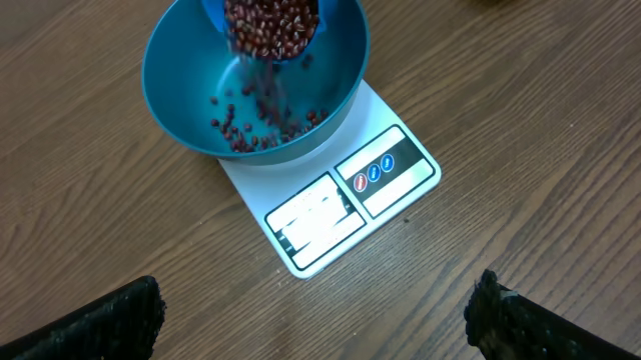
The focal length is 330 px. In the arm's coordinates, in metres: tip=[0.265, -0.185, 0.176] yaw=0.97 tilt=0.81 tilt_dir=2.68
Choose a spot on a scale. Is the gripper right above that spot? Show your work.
Scale: pixel (345, 204)
Where the gripper would land: (349, 297)
Error right in the picture: about -0.002 m
Error up in the picture: about 0.074 m
Picture right, in the arm's axes = (cos(yaw), sin(yaw)) = (cos(0.97), sin(0.97)) = (0.565, 0.825)
Picture up, in the arm's axes = (-sin(yaw), cos(yaw)) = (-0.825, 0.565)
Move = error right * picture right + error up * picture up = -0.002 * (0.565, 0.825) + 0.074 * (-0.825, 0.565) = (-0.062, 0.040) m
Goal = tip + move = (0.265, -0.185) + (-0.062, 0.040) = (0.203, -0.145) m
Length of the move = sqrt((-0.062)^2 + 0.040^2) = 0.074 m
Lined up (within 0.02 m)? 0.074 >= 0.02, so no
